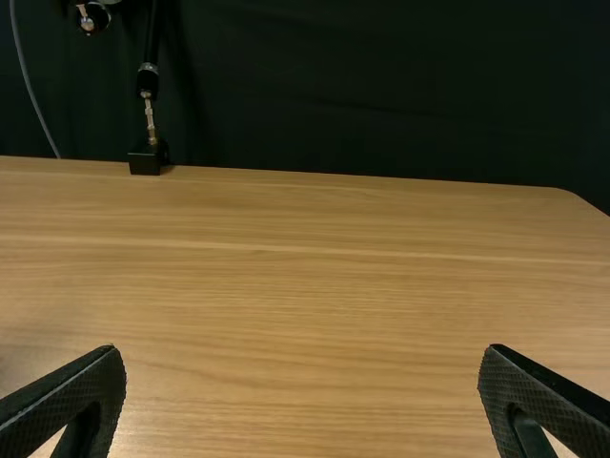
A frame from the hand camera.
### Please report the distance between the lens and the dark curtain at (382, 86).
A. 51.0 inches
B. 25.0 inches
B. 25.0 inches

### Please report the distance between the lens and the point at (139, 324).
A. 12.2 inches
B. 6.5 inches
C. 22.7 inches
A. 12.2 inches

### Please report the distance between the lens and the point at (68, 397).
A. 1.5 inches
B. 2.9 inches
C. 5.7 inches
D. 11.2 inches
B. 2.9 inches

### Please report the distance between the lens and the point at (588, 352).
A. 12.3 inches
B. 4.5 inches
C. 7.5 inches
A. 12.3 inches

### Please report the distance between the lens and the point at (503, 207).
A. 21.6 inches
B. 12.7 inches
A. 21.6 inches

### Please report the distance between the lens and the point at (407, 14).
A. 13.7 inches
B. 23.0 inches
B. 23.0 inches

